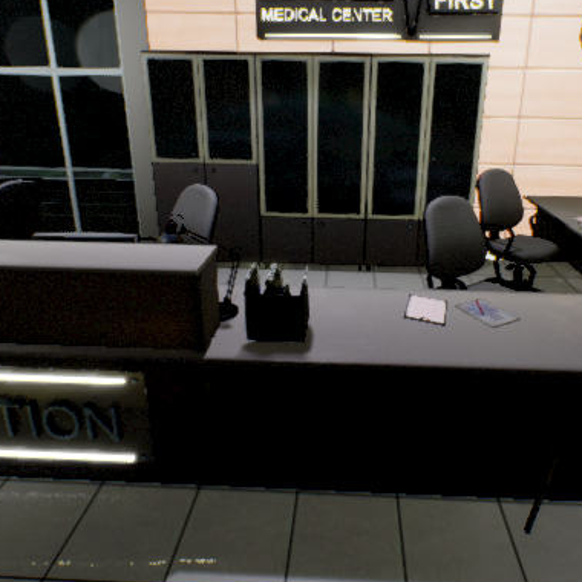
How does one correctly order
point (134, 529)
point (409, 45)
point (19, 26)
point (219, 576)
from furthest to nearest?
point (19, 26) → point (409, 45) → point (134, 529) → point (219, 576)

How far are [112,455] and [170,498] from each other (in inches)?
14.4

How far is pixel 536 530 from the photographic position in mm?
2330

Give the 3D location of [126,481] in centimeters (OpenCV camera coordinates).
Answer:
(-82, 95, 271)

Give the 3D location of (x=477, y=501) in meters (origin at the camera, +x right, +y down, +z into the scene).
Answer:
(0.94, 1.03, 2.50)

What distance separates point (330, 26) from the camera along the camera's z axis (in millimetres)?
4691

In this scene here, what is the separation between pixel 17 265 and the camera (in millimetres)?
2225

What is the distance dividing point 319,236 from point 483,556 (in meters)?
3.41

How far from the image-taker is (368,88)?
4.44 meters

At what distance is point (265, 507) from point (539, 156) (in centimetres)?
451

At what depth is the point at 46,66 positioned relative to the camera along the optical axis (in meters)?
5.30

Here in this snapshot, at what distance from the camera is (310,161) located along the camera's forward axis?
4801mm

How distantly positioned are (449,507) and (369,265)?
10.00 ft

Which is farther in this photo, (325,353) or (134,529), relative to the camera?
(134,529)

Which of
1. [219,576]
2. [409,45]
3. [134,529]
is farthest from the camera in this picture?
[409,45]

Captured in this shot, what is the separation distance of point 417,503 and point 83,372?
1.74 meters

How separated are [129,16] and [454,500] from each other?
205 inches

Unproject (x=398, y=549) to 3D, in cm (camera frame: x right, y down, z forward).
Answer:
(49, 113, 229)

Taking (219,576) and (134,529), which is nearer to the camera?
(219,576)

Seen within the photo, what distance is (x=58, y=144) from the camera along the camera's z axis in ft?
18.5

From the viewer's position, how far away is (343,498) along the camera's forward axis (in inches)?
101

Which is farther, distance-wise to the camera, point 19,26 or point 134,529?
point 19,26

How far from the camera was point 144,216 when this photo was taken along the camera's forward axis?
5.83 metres
